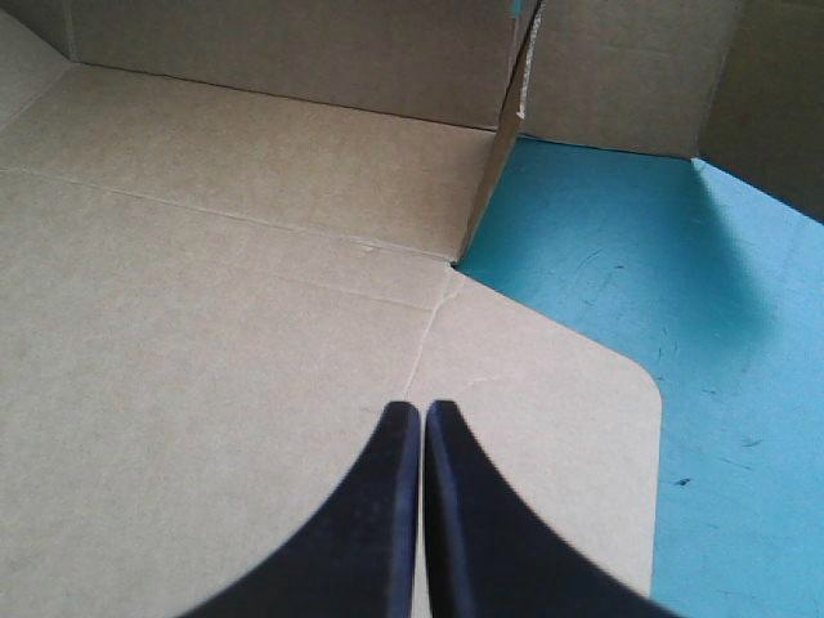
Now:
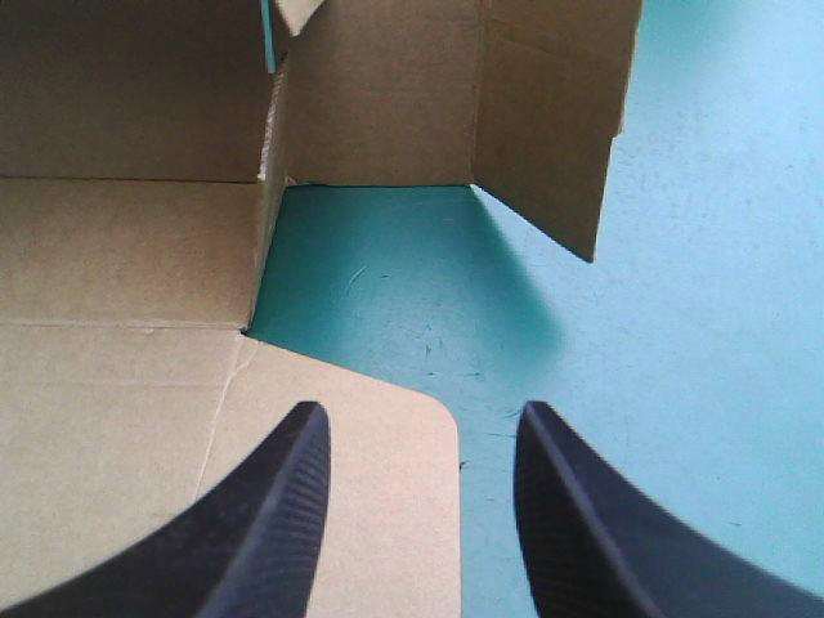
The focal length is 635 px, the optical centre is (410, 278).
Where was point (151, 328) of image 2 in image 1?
[370, 246]
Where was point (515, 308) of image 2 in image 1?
[730, 292]
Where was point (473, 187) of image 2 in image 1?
[695, 161]
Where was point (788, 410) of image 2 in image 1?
out of view
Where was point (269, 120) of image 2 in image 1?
[524, 64]
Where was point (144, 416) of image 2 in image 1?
[361, 322]
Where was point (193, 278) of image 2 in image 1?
[410, 208]
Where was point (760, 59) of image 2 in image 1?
out of view
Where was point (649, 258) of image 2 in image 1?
out of view
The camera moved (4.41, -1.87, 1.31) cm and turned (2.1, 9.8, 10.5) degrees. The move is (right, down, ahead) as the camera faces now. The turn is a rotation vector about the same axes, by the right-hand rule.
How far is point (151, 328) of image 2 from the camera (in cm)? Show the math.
Match in image 1: (370, 246)
Lens distortion: small
With the camera's turn undone = (370, 246) rotated by (-2.1, -9.8, -10.5) degrees = (256, 287)
Disparity in x = 256 - 151 = 105 px
Pixels from centre = 256 - 410 = -154 px
Depth = (focal length × move right - pixels from centre × move ahead) / disparity = (635 × 4.41 - (-154) × 1.31) / 105 = (2800.35 - (-201.74)) / 105 = 3002.09 / 105 = 28.6 cm
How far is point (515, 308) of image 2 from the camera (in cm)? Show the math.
Match in image 1: (730, 292)
Lens distortion: small
With the camera's turn undone = (730, 292) rotated by (-2.1, -9.8, -10.5) degrees = (603, 268)
Disparity in x = 603 - 515 = 88 px
Pixels from centre = 603 - 410 = 193 px
Depth = (focal length × move right - pixels from centre × move ahead) / disparity = (635 × 4.41 - 193 × 1.31) / 88 = (2800.35 - 252.83) / 88 = 2547.52 / 88 = 28.9 cm
